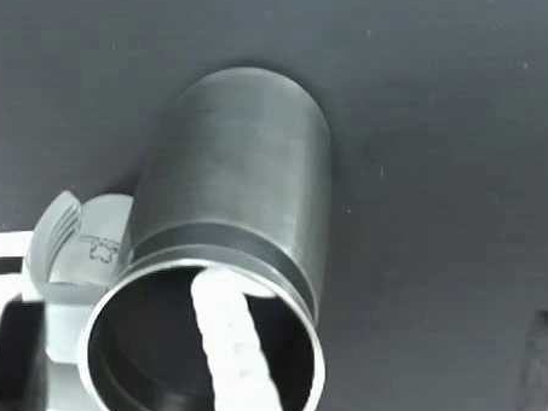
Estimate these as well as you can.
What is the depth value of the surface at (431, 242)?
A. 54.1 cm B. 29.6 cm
A
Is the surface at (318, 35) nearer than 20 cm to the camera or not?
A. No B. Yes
A
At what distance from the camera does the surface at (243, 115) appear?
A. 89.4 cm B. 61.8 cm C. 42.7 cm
C
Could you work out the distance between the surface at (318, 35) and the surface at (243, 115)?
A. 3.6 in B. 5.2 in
A
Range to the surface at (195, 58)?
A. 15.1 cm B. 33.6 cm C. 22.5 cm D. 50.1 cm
D
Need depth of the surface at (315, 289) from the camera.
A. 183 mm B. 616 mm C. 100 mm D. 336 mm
D
